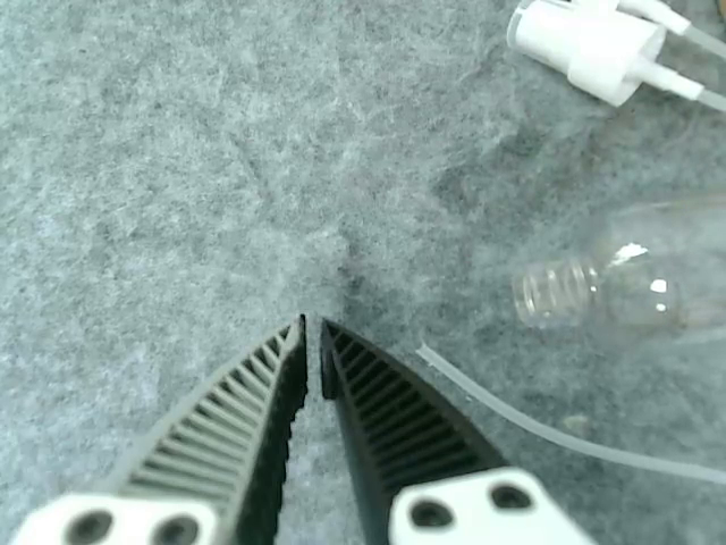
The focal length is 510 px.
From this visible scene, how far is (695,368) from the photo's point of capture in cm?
15.8

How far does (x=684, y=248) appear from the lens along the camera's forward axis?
0.504 feet

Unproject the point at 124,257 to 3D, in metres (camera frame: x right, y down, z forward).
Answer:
(-0.074, -0.004, 0.168)

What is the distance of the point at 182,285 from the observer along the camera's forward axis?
167 mm

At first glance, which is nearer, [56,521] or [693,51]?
[56,521]

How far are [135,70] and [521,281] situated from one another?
141 mm

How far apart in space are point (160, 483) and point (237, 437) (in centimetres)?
1.5

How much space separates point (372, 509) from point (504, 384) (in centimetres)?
9.4

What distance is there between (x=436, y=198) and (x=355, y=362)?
7.3 cm

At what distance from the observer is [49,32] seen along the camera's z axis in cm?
16.9

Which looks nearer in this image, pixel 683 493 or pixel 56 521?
pixel 56 521

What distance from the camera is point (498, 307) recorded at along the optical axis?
16.6cm

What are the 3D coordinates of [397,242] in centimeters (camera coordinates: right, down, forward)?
(1.4, -0.8, 16.5)

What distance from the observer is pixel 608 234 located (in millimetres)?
160

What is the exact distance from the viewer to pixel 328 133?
0.553 feet

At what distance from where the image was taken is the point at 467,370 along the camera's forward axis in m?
0.167

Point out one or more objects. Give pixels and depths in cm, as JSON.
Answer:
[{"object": "thin tube", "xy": [546, 433], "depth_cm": 16.4}]
